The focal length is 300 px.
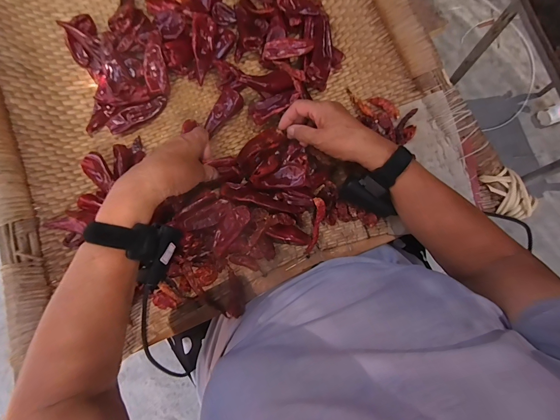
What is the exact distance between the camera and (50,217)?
1.320 ft

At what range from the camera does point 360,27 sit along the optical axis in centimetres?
45.3

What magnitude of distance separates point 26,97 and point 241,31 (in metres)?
0.316

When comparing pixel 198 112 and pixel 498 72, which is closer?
pixel 198 112

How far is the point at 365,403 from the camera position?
0.207 metres

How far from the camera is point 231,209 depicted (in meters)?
0.387

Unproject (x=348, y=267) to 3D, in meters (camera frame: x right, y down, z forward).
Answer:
(0.076, 0.064, 0.337)

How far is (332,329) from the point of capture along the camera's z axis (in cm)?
26.9

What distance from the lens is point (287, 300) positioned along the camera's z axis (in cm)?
31.7

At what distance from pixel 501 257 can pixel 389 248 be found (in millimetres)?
126

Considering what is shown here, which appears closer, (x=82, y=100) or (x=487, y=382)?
(x=487, y=382)

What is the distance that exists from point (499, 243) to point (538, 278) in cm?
5.0

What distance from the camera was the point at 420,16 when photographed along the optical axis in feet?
1.706

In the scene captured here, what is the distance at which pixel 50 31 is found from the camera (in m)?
0.465

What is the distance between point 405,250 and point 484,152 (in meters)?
0.174

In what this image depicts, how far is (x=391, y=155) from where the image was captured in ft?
1.190

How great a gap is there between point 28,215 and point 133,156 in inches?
5.72

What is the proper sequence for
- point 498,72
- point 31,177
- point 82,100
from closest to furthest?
point 31,177
point 82,100
point 498,72

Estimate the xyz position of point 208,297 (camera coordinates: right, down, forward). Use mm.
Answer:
(-89, 110, 380)

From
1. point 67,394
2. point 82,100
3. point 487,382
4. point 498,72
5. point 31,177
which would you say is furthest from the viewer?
point 498,72

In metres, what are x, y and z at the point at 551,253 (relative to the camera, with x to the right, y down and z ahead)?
(0.820, 0.130, 0.919)

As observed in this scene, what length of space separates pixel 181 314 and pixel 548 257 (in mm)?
1087

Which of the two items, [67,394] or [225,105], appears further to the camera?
[225,105]
